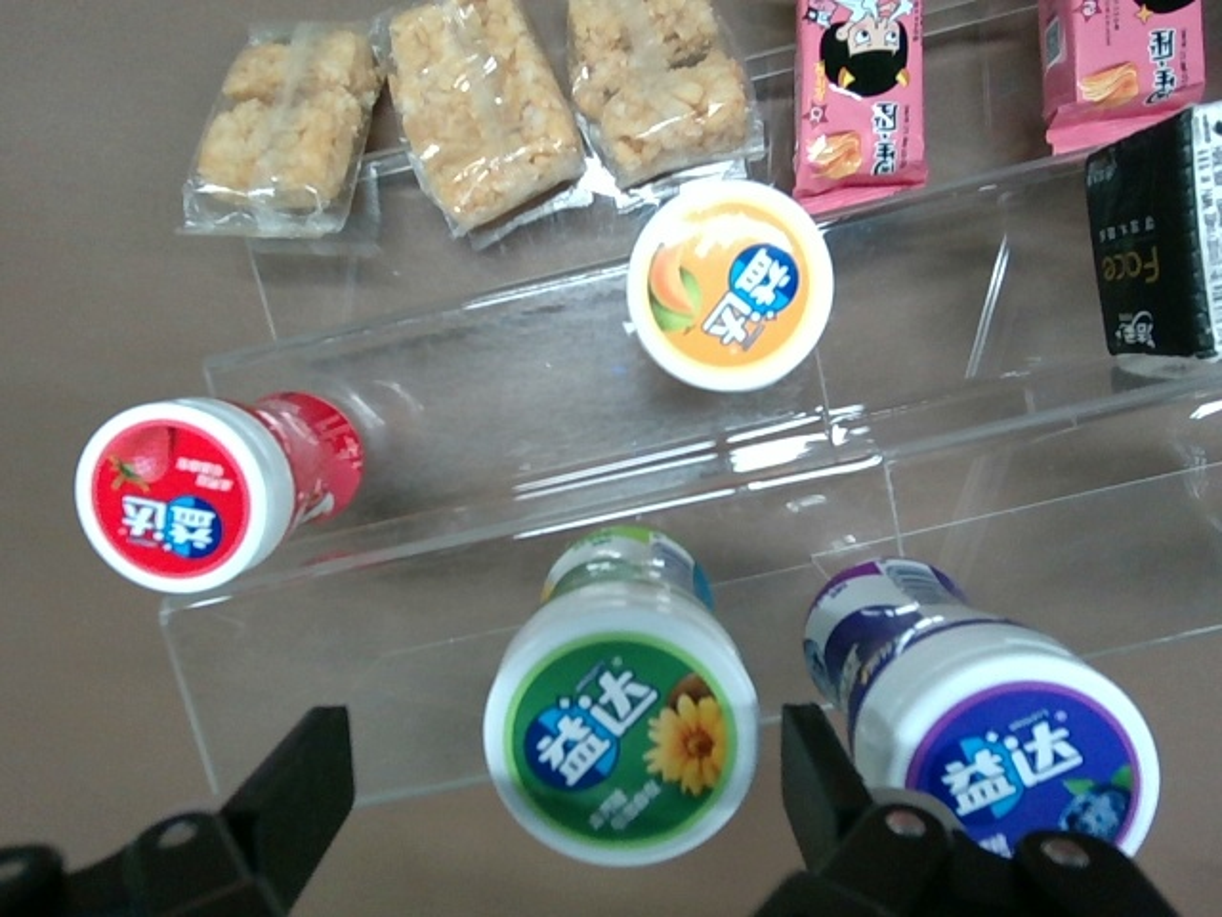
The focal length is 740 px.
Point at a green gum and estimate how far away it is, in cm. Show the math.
Position in the image: (619, 721)
Opposite edges: (488, 768), (735, 647)
Span in the image = sqrt((735 - 488)^2 + (768 - 647)^2) = 275 px
Physical span: about 5.4 cm
Distance = focal length * physical span / span in the image = 740 * 5.4 / 275 = 14.5 cm
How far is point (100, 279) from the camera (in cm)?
36.7
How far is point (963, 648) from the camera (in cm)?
14.8
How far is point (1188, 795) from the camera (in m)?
0.382
